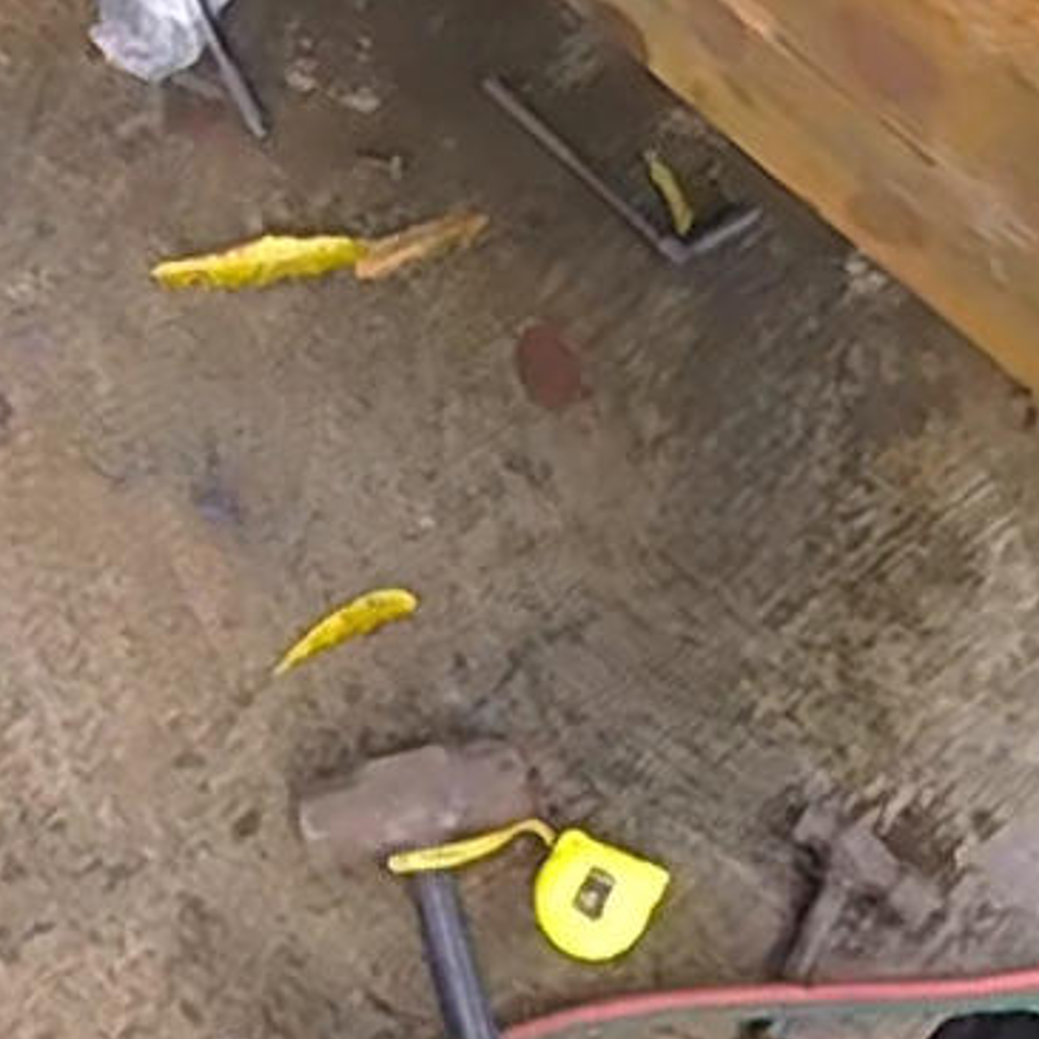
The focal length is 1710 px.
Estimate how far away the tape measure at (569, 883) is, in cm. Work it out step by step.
Endpoints: (401, 849), (624, 959)
Physical size ≈ 17.3 cm
Size in pixels = √((624 - 401)² + (959 - 849)²) = 249 px
Distance from the camera = focal length × physical size / size in pixels = 1710 × 17.3 / 249 = 118.8 cm
